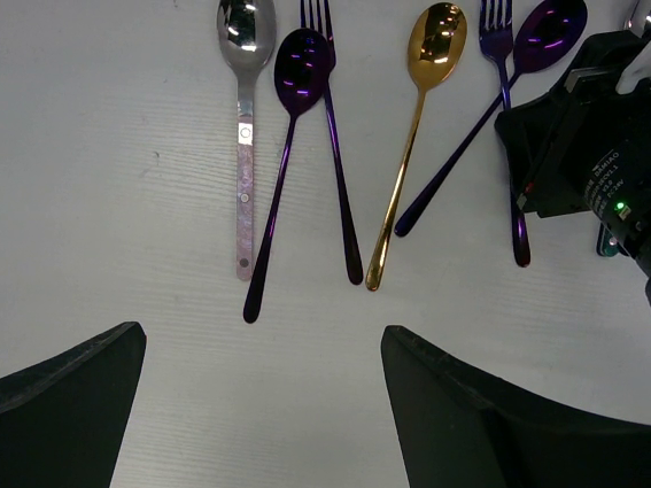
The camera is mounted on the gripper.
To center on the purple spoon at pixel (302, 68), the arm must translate right.
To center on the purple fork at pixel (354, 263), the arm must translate right.
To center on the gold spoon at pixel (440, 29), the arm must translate right.
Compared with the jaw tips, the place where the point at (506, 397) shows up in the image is lower.
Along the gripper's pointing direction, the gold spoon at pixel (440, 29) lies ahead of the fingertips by 24.7 cm.
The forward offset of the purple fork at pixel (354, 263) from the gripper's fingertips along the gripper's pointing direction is 13.8 cm.
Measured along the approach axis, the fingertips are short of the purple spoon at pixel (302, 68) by 22.4 cm.
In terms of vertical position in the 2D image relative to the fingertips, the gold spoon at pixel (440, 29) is further up.
